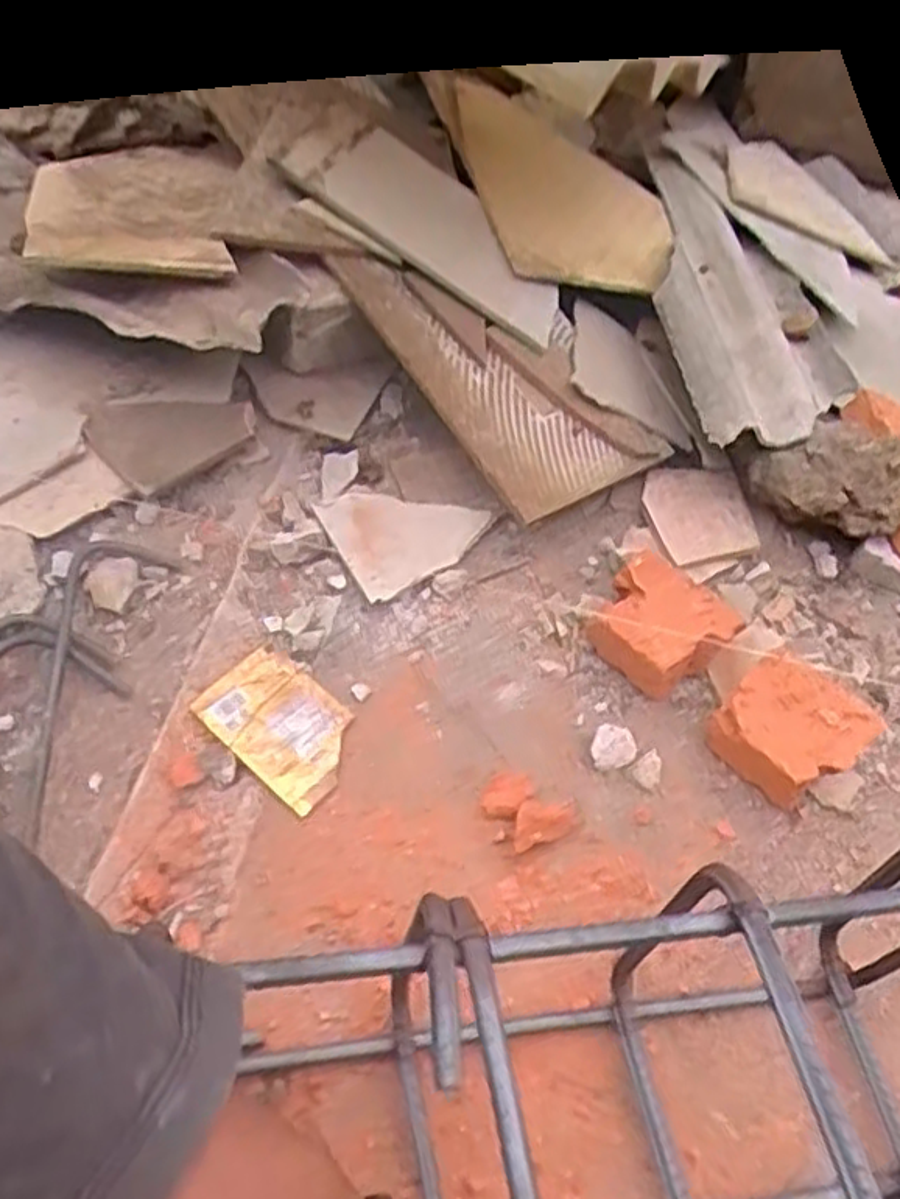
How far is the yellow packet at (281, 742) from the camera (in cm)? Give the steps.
Endpoints: (222, 676), (336, 785)
Actual size ≈ 10.2 cm
Size in the image = √((336 - 222)² + (785 - 676)²) = 158 px
Focal length ≈ 940 px
Distance = focal length × actual size / size in the image = 940 × 10.2 / 158 = 60.7 cm
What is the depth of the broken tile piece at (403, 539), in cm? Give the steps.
Endpoints: (315, 516), (493, 516)
Actual size ≈ 13.3 cm
Size in the image = 493 - 315 = 178 px
Distance = focal length × actual size / size in the image = 940 × 13.3 / 178 = 70.2 cm
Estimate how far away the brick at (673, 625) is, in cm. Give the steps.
Endpoints: (617, 573), (712, 656)
Actual size ≈ 8.8 cm
Size in the image = √((712 - 617)² + (656 - 573)²) = 126 px
Distance = focal length × actual size / size in the image = 940 × 8.8 / 126 = 65.7 cm
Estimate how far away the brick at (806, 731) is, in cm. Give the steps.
Endpoints: (743, 676), (852, 768)
Actual size ≈ 9.5 cm
Size in the image = √((852 - 743)² + (768 - 676)²) = 143 px
Distance = focal length × actual size / size in the image = 940 × 9.5 / 143 = 62.4 cm
